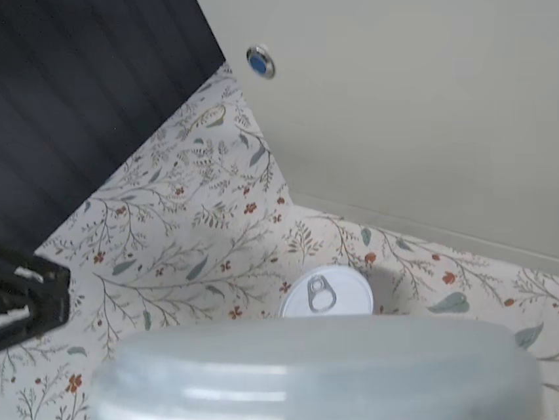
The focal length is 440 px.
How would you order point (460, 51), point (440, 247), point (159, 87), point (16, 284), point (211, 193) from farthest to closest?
point (159, 87), point (211, 193), point (440, 247), point (460, 51), point (16, 284)

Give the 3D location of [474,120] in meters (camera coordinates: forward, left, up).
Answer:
(0.279, -0.128, 0.054)

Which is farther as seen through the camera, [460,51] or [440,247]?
[440,247]

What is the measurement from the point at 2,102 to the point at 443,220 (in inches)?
23.29

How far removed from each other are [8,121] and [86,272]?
0.237m

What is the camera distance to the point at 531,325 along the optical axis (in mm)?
316

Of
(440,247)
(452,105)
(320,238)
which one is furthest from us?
(320,238)

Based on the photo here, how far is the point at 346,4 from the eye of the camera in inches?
11.04

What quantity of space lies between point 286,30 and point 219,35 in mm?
74

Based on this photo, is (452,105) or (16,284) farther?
(452,105)

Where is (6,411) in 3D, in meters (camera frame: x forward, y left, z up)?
(0.474, 0.274, -0.194)

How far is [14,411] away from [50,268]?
10.36 inches

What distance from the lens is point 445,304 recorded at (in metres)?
0.356

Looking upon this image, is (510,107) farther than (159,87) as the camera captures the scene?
No

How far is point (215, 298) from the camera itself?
463mm

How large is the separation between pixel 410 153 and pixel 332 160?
8.5cm

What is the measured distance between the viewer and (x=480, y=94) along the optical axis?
265 millimetres

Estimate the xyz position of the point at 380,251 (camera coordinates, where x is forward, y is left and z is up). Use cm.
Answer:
(41.8, -9.9, -3.8)

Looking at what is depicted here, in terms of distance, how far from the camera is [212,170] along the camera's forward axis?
61.7cm

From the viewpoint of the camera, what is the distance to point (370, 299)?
1.032 ft

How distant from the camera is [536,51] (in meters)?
0.225

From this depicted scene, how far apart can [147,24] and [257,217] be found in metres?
0.420

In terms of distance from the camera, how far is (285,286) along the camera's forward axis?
437 mm
